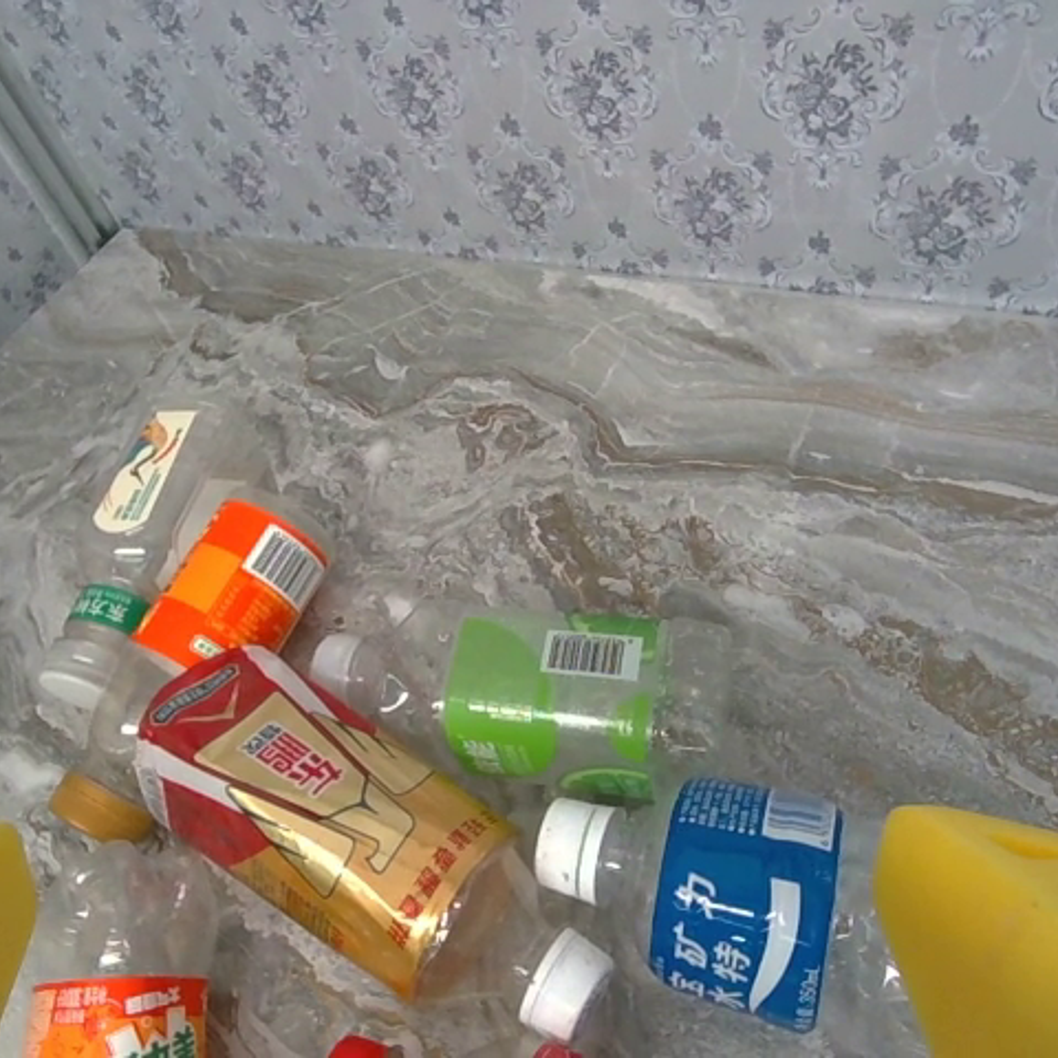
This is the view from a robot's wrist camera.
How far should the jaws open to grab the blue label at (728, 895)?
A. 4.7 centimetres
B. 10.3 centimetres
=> A
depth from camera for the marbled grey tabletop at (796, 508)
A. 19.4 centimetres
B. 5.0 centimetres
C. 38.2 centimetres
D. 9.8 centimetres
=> C
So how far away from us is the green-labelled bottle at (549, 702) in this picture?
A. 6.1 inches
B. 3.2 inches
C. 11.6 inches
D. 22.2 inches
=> C
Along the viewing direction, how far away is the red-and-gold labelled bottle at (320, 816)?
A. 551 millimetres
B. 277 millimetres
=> B
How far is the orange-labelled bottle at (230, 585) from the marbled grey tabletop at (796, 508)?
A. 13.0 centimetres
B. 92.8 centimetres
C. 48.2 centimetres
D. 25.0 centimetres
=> D
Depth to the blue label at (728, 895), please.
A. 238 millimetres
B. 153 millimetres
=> A
